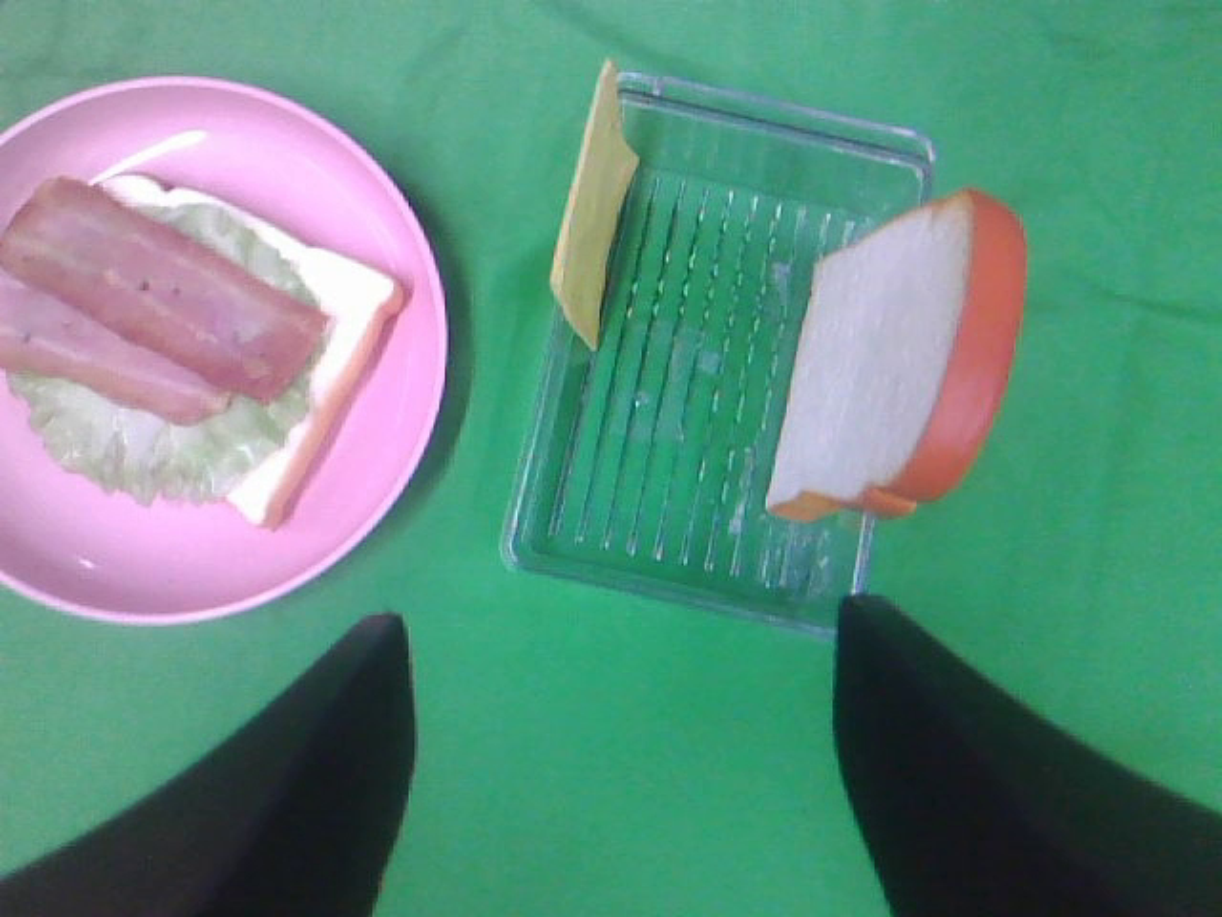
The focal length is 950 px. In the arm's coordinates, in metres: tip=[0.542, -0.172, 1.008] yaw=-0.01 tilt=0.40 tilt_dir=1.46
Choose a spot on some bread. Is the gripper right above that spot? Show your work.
Bread: pixel (909, 325)
Where the gripper would land: (568, 520)
Error right in the image: about 0.106 m
Error up in the image: about 0.069 m
Image right, in the arm's axes = (cos(yaw), sin(yaw)) = (cos(-0.01), sin(-0.01)) = (1.000, -0.010)
Image up, in the arm's axes = (-sin(yaw), cos(yaw)) = (0.010, 1.000)
Move = error right * image right + error up * image up = 0.106 * (1.000, -0.010) + 0.069 * (0.010, 1.000) = (0.107, 0.068) m
New position = tip + move = (0.542, -0.172) + (0.107, 0.068) = (0.649, -0.104) m
Distance to move = sqrt(0.107^2 + 0.068^2) = 0.127 m
Lined up (within 0.02 m)? 0.127 >= 0.02, so no
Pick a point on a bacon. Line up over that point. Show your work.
Bacon: pixel (159, 287)
Where the gripper would land: (568, 520)
Error right in the image: about -0.156 m
Error up in the image: about 0.091 m
Image right, in the arm's axes = (cos(yaw), sin(yaw)) = (cos(-0.01), sin(-0.01)) = (1.000, -0.010)
Image up, in the arm's axes = (-sin(yaw), cos(yaw)) = (0.010, 1.000)
Move = error right * image right + error up * image up = -0.156 * (1.000, -0.010) + 0.091 * (0.010, 1.000) = (-0.155, 0.093) m
New position = tip + move = (0.542, -0.172) + (-0.155, 0.093) = (0.387, -0.079) m
Distance to move = sqrt((-0.155)^2 + 0.093^2) = 0.181 m
Lined up to begin with (within 0.02 m)? 0.181 >= 0.02, so no
